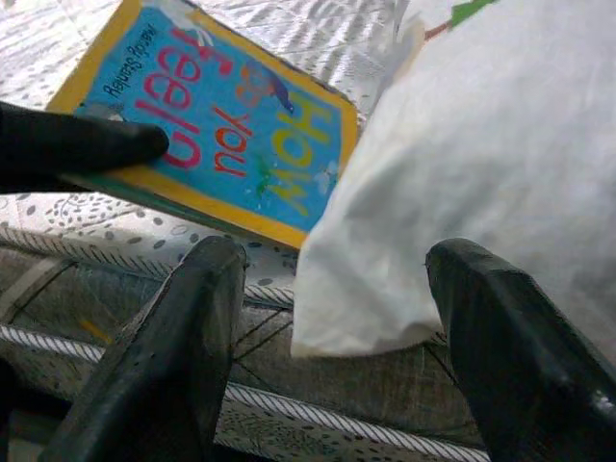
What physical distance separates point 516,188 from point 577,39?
67mm

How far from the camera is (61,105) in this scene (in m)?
0.191

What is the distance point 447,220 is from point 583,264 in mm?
51

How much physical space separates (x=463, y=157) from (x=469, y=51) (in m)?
0.063

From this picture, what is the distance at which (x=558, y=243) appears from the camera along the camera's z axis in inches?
5.80

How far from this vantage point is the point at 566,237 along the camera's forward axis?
14.6 centimetres

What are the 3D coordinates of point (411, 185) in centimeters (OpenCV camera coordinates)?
(4.4, -1.8, 17.0)

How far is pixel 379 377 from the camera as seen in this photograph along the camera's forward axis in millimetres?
214

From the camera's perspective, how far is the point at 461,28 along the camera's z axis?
0.692 feet

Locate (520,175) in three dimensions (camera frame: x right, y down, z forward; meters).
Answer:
(0.081, -0.020, 0.151)

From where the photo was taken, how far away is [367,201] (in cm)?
17.8

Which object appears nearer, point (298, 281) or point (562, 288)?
point (562, 288)

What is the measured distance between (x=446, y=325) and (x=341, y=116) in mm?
259

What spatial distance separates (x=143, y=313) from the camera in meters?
0.067

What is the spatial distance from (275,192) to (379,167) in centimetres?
9.1

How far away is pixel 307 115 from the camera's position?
0.304 meters

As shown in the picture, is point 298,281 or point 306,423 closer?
point 298,281

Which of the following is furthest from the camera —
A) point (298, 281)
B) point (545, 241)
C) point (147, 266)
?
point (147, 266)

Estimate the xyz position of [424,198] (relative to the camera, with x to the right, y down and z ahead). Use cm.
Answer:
(4.9, -1.2, 16.8)

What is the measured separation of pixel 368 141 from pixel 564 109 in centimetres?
8.3

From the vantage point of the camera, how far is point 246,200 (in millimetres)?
235

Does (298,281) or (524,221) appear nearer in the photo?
(524,221)

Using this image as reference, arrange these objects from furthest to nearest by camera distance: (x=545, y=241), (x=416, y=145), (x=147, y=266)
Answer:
(x=147, y=266)
(x=416, y=145)
(x=545, y=241)
